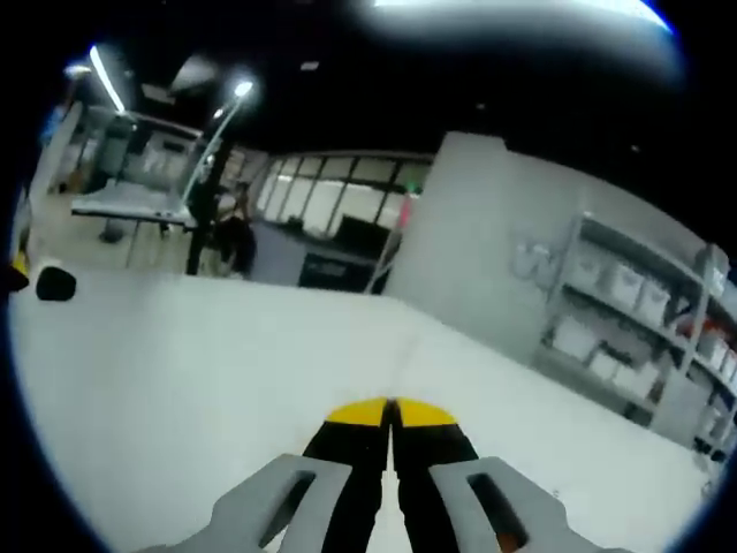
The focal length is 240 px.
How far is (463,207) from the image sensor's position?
2.489m

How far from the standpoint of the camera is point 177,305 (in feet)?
0.935

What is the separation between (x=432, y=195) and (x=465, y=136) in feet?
2.950

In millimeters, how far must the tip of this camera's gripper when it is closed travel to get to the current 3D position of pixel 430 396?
279

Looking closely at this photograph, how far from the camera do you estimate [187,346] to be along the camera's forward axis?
8.84 inches

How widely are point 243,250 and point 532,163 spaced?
3449 mm

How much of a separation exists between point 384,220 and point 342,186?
1.172 m

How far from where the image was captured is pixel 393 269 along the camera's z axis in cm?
283.4

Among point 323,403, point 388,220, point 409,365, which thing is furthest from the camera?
point 388,220

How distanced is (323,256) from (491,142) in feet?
7.549

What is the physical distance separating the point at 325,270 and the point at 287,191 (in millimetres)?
3699

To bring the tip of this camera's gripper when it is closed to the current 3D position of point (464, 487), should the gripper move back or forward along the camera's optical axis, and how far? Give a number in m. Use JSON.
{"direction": "back", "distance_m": 0.084}

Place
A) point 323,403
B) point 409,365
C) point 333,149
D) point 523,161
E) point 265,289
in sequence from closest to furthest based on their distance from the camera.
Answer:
point 323,403 < point 409,365 < point 265,289 < point 523,161 < point 333,149

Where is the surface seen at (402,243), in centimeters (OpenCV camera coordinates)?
(19.3, -49.5, 281.6)

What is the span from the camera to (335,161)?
4.198 metres

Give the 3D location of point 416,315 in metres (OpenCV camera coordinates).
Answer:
(0.115, 0.110, 0.914)

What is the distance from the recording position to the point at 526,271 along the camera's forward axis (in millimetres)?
2180

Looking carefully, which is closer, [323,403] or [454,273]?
[323,403]

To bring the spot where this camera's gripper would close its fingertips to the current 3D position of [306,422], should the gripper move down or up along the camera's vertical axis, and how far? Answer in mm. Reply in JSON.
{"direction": "down", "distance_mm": 89}

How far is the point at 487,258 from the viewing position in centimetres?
238.8

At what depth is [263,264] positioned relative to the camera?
2286mm

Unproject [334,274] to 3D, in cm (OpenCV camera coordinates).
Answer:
(-49.3, -10.8, 229.8)

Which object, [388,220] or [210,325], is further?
[388,220]

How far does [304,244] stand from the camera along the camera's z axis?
197.2cm

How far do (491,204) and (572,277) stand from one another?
1200 millimetres

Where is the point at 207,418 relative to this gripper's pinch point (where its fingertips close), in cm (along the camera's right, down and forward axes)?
(-17.6, 6.8, 2.7)
